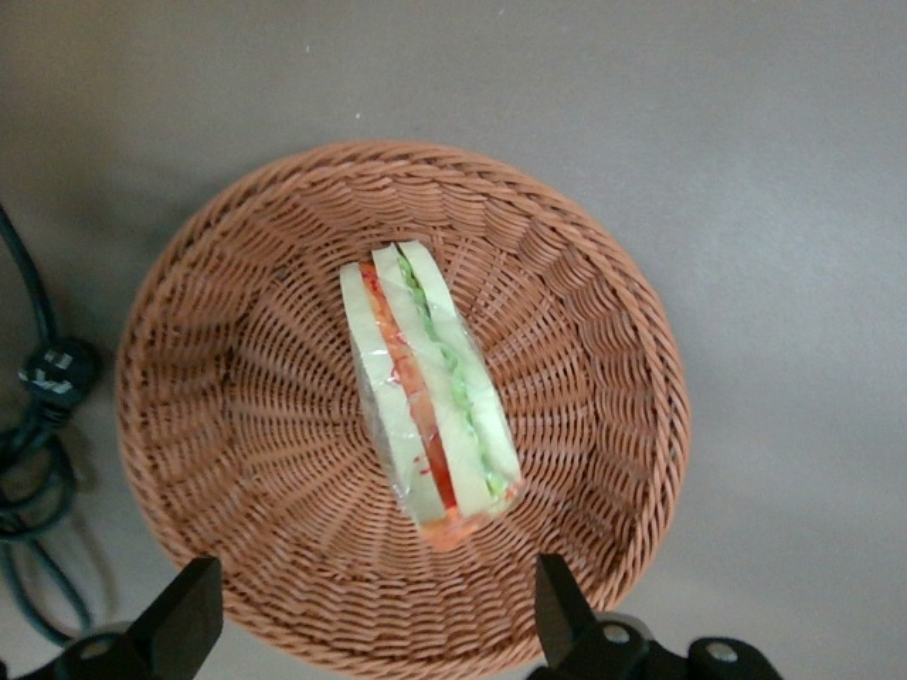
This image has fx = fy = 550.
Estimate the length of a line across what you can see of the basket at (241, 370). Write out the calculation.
Real size ≈ 29.0 cm
Opposite edges: (118, 410), (688, 410)
Size in the image = 688 - 118 = 570 px
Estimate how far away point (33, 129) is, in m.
0.31
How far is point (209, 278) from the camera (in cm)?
28.2
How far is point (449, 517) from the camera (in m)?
0.20
